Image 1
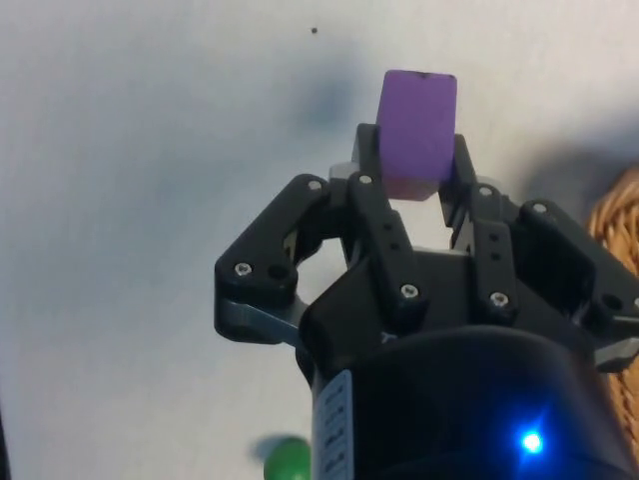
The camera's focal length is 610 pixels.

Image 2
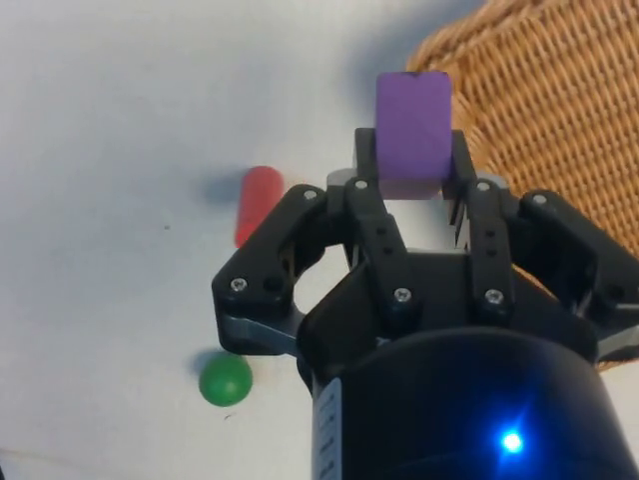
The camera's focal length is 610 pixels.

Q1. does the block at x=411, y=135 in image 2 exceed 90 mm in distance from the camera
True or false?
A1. True.

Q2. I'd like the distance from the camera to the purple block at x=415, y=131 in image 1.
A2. 206 mm.

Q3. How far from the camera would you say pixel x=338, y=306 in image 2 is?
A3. 142 mm.

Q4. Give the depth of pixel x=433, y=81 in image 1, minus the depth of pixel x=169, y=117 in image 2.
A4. -167 mm.

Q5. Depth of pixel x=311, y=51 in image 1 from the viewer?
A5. 294 mm.

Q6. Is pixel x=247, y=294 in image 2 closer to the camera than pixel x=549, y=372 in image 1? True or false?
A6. False.

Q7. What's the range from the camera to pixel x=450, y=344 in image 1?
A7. 117 mm.

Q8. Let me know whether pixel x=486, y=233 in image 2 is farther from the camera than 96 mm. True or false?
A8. True.

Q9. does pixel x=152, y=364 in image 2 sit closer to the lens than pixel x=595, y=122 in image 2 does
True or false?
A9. False.

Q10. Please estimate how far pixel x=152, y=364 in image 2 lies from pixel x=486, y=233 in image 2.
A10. 417 mm.

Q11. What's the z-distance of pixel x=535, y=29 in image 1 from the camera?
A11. 290 mm.

